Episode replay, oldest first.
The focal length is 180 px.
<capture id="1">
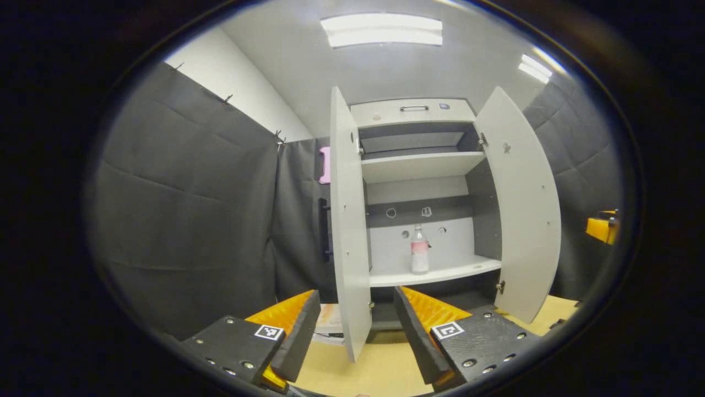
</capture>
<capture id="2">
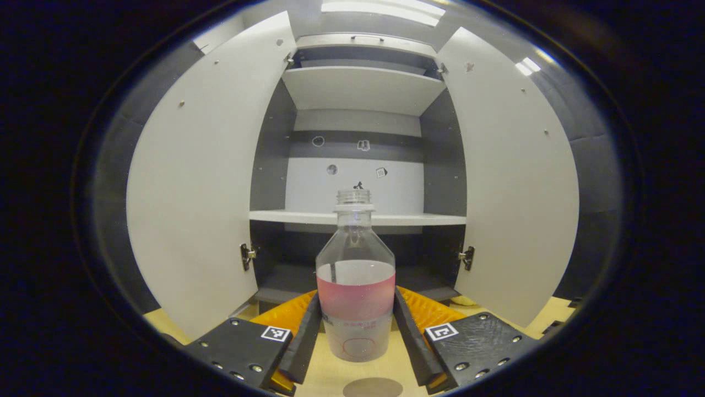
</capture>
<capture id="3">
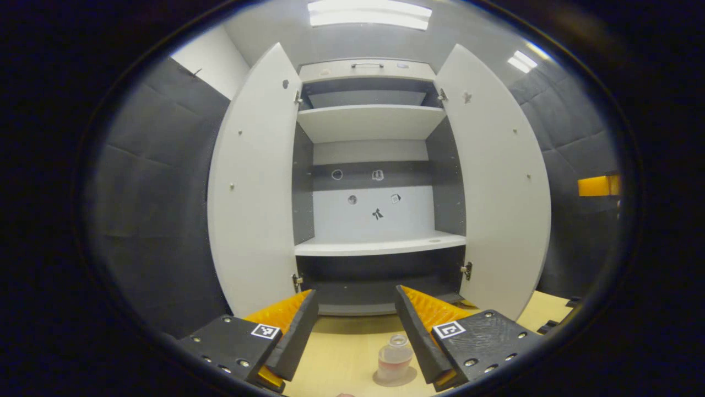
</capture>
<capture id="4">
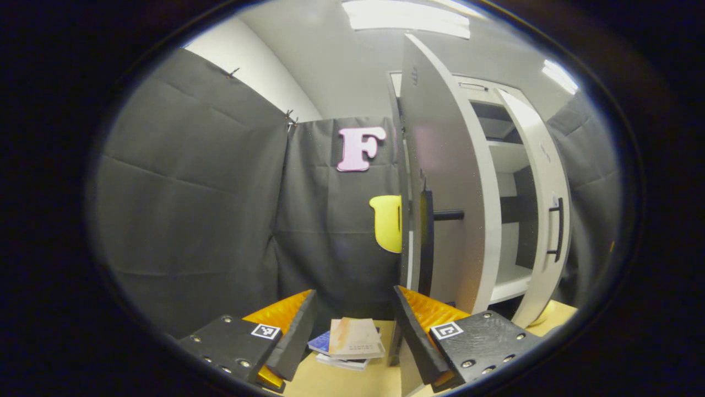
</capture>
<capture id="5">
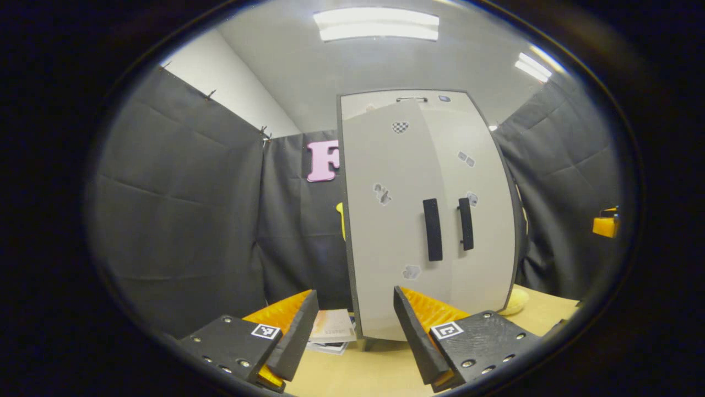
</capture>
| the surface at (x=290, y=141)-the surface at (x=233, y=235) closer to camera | The surface at (x=233, y=235). |
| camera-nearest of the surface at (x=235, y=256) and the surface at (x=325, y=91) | The surface at (x=235, y=256). |
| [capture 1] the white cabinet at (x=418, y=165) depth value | 65 cm. |
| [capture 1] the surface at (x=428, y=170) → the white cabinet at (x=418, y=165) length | 8 cm. |
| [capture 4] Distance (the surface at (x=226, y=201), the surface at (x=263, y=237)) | 23 cm. |
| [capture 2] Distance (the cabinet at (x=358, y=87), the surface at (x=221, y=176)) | 51 cm. |
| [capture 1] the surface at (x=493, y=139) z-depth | 43 cm. |
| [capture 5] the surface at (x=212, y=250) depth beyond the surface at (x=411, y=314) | 34 cm. |
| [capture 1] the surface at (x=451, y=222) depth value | 74 cm. |
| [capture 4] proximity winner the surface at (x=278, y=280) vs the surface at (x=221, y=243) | The surface at (x=221, y=243). |
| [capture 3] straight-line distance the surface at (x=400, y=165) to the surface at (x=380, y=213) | 11 cm. |
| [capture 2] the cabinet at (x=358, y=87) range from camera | 47 cm. |
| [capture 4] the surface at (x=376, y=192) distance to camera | 63 cm. |
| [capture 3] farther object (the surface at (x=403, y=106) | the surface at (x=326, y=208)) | The surface at (x=326, y=208). |
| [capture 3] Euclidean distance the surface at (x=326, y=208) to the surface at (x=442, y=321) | 28 cm. |
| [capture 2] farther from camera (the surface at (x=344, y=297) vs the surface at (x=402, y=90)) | The surface at (x=402, y=90). |
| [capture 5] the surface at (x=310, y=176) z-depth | 68 cm. |
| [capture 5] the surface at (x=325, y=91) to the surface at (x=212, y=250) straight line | 145 cm. |
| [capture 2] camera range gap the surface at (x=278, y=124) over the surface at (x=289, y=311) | 35 cm. |
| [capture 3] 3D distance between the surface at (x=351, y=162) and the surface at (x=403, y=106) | 16 cm. |
